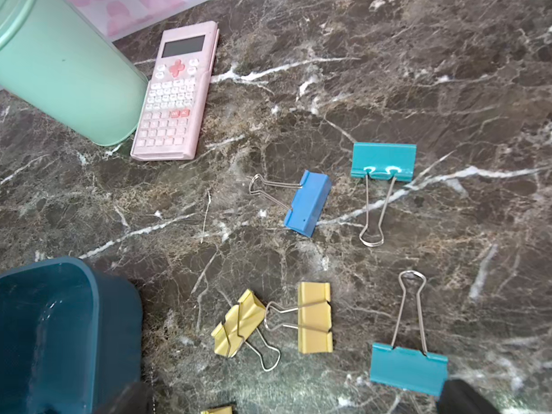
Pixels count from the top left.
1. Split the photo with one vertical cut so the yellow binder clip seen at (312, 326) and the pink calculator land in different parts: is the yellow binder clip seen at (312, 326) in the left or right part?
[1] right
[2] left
[1]
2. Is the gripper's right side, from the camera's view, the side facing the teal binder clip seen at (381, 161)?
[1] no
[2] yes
[2]
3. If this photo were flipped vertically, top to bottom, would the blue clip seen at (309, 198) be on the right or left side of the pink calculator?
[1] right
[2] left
[1]
